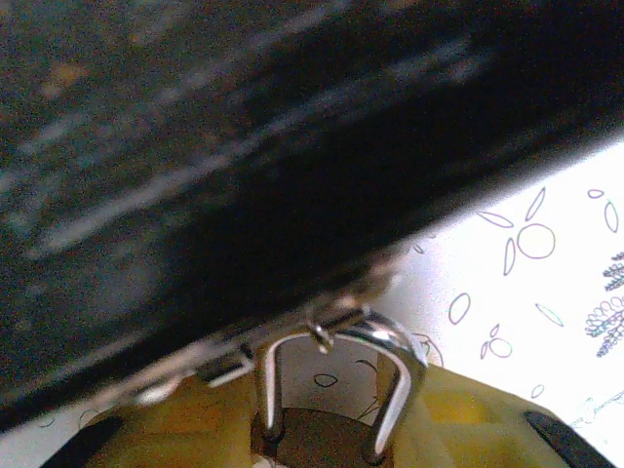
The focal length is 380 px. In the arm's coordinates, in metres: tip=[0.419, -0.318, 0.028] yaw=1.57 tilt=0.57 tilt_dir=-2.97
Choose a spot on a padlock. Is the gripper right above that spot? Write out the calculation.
Padlock: at (320, 450)
Spot straight below the gripper: (325, 366)
Gap right in the image ≈ 0.000 m
Gap up in the image ≈ -0.016 m
Image right, in the arm's axes = (cos(yaw), sin(yaw)) = (cos(1.57), sin(1.57)) = (0.001, 1.000)
Image up, in the arm's axes = (-sin(yaw), cos(yaw)) = (-1.000, 0.001)
Move = gap right · image right + gap up · image up = 0.000 · (0.001, 1.000) + (-0.016) · (-1.000, 0.001) = (0.016, 0.000) m
New position = tip + move = (0.419, -0.318) + (0.016, 0.000) = (0.435, -0.318) m
Length of the move = √(0.016² + 0.000²) = 0.016 m
Lined up (within 0.02 m)? 0.016 < 0.02, so yes
